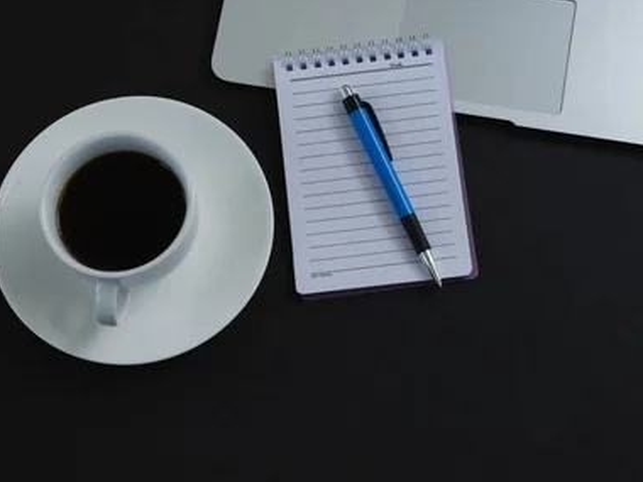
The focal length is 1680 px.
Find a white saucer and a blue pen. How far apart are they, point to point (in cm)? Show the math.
White saucer: pixel (170, 296), depth ≈ 99.0 cm
Blue pen: pixel (388, 175), depth ≈ 101.6 cm
Gap in the image plane ≈ 14.6 cm
Depth gap = 101.6 - 99.0 = 2.6 cm
Total distance = √(gap in the image plane² + depth gap²) = √(14.6² + 2.6²) = 14.8 cm
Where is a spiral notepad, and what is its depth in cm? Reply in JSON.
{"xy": [347, 176], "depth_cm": 102.8}
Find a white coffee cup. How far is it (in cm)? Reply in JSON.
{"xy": [134, 276], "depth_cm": 94.5}
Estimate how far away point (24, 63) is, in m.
1.050
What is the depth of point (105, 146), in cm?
96.4
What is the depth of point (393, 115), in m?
1.036
